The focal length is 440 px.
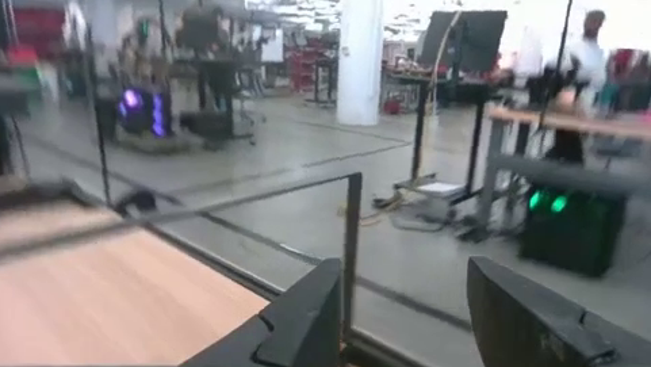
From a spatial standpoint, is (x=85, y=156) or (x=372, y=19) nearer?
(x=85, y=156)

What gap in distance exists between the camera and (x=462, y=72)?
2.97 m

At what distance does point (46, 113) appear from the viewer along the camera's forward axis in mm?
4351

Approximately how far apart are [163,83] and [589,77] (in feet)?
12.19

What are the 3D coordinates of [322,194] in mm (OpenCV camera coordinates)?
(-14, 90, 3577)

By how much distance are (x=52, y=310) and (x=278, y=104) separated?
475.5cm

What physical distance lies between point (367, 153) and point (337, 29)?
148.6 centimetres

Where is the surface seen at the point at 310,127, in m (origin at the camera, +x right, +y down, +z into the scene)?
(-0.162, -0.644, 5.221)

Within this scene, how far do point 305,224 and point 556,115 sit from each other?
1.67 meters

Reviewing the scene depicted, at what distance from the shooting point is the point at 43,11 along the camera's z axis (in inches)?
162.45

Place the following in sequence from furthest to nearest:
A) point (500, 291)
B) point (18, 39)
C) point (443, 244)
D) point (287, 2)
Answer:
point (287, 2)
point (18, 39)
point (443, 244)
point (500, 291)

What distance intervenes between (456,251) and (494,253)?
9.23 inches

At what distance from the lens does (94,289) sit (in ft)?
1.29

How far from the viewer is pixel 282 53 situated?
4914 mm

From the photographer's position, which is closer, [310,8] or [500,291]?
[500,291]

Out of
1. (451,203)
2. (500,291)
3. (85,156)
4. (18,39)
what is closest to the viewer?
(500,291)

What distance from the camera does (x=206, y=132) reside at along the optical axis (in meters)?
4.53

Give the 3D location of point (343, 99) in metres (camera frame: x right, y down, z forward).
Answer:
(0.200, -0.903, 4.802)

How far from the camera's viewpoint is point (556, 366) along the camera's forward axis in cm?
6.1

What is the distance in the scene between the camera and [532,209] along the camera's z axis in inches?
97.47

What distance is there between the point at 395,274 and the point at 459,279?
0.34 metres

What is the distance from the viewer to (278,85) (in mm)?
4965

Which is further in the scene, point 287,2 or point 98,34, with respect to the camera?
point 287,2
